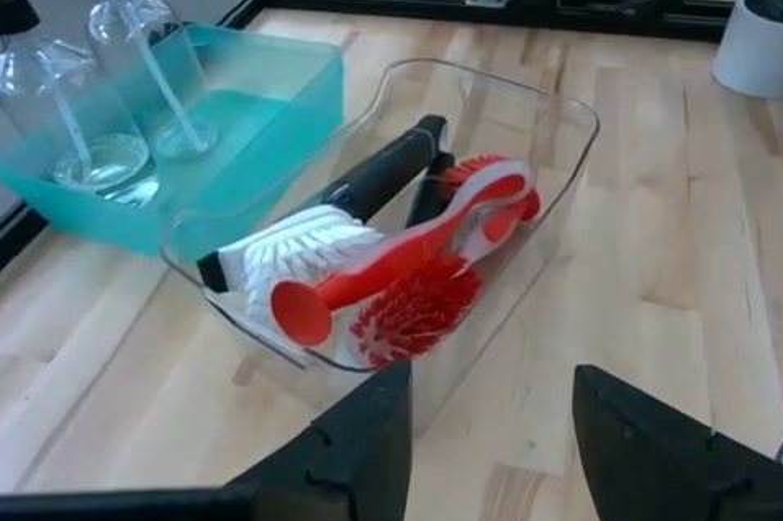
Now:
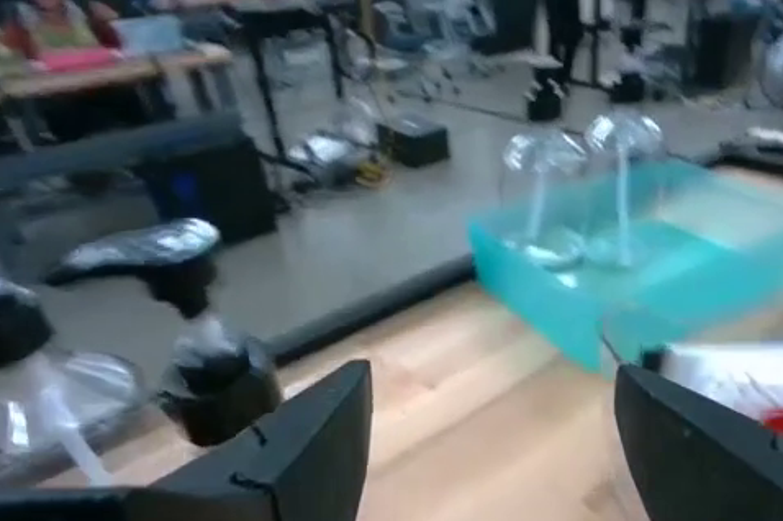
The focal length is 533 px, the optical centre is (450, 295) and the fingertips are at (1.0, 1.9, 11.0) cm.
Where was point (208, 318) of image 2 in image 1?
out of view
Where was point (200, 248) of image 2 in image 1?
out of view
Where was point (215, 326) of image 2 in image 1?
out of view
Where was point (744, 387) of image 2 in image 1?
[275, 263]
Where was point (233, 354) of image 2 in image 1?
out of view
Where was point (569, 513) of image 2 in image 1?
[225, 395]
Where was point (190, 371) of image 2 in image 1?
out of view
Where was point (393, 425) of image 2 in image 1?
[25, 414]
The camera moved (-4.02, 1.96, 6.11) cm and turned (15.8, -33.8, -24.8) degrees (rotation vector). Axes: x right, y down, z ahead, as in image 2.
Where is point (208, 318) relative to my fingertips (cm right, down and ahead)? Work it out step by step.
Match in image 1: out of view, so can't triangulate
Estimated depth ≈ 15.5 cm
Right of the camera = (x − centre x) × depth / focal length = (208 − 450) × 15.5 / 533 = -7.0 cm
Down from the camera = (y − centre y) × depth / focal length = (318 − 295) × 15.5 / 533 = 0.7 cm
From the fingertips = (right, down, depth) − fingertips = (-7.0, 0.7, 15.5) − (1.0, 1.9, 11.0) = (-8.0, -1.2, 4.5) cm
Between the fingers? no
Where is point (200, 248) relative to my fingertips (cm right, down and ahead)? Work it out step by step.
Match in image 1: out of view, so can't triangulate
Estimated depth ≈ 14.3 cm
Right of the camera = (x − centre x) × depth / focal length = (200 − 450) × 14.3 / 533 = -6.7 cm
Down from the camera = (y − centre y) × depth / focal length = (248 − 295) × 14.3 / 533 = -1.3 cm
From the fingertips = (right, down, depth) − fingertips = (-6.7, -1.3, 14.3) − (1.0, 1.9, 11.0) = (-7.7, -3.2, 3.3) cm
Between the fingers? no
